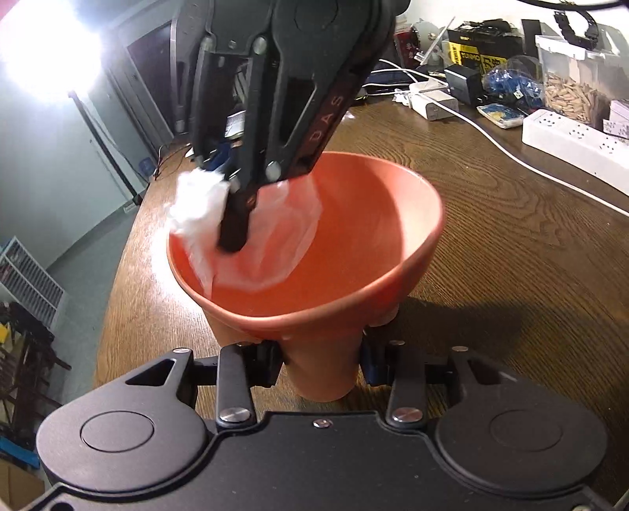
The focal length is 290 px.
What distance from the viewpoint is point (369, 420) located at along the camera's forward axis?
62 mm

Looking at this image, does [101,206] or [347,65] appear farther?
[101,206]

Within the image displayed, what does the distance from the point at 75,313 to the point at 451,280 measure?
271.3 cm

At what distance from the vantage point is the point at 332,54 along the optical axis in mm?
61

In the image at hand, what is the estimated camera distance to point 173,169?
60.1 cm

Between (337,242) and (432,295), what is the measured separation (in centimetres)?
7.4

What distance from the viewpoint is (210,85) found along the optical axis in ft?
0.331

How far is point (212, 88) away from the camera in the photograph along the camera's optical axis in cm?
10.2

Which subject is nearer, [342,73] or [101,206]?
[342,73]

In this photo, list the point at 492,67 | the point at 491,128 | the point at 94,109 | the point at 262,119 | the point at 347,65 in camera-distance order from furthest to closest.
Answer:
the point at 94,109, the point at 492,67, the point at 491,128, the point at 262,119, the point at 347,65

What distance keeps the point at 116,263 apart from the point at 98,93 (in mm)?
2136

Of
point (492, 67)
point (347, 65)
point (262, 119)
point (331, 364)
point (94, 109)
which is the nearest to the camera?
point (347, 65)

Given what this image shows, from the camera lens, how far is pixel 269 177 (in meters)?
0.095

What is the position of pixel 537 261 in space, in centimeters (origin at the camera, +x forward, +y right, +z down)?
(17.3, 15.8, 0.2)

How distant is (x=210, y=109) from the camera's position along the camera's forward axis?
10.8 cm

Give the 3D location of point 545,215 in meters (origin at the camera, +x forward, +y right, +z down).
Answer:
(0.196, 0.191, -0.037)

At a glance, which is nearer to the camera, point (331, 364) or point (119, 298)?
point (331, 364)

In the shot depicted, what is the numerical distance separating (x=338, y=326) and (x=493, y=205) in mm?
205

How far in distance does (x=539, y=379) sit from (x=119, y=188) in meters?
3.718

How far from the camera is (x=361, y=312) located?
3.82 inches

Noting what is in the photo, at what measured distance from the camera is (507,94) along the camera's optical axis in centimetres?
33.2

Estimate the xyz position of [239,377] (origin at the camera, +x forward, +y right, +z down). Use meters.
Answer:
(0.081, -0.025, 0.036)

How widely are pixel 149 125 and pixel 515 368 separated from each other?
468.0 cm
